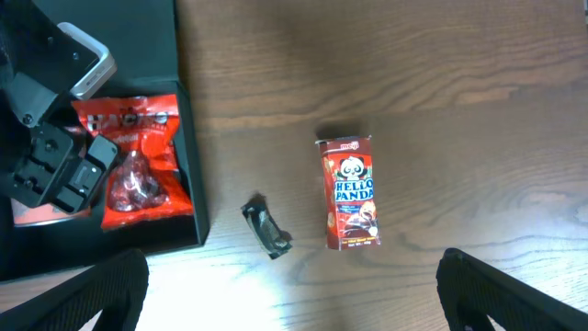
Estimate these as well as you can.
**Say whether the arm needs to shift left or right to align with the Hello Panda box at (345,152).**
Looks like right.

**After going 10cm forward, am I still short of the Hello Panda box? Reply YES or NO.**
YES

